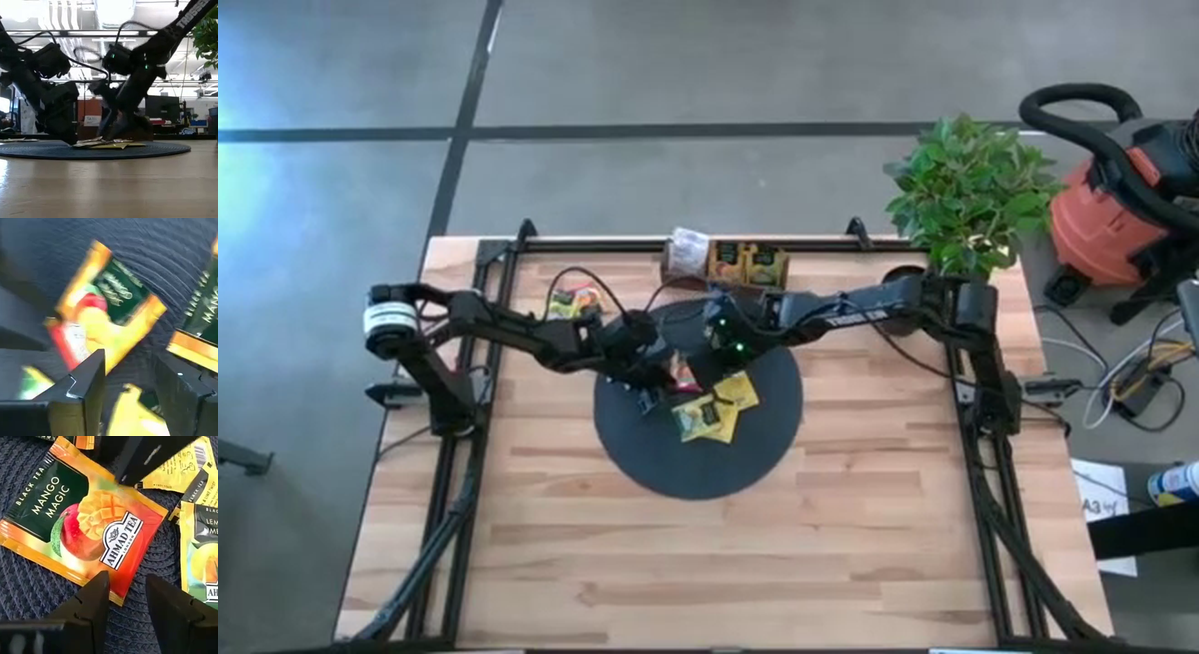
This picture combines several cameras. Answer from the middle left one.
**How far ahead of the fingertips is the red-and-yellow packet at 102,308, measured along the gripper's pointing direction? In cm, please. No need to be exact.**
Roughly 3 cm ahead of the tips.

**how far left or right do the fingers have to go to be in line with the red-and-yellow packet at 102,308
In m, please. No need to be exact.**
Close to 0.02 m to the left.

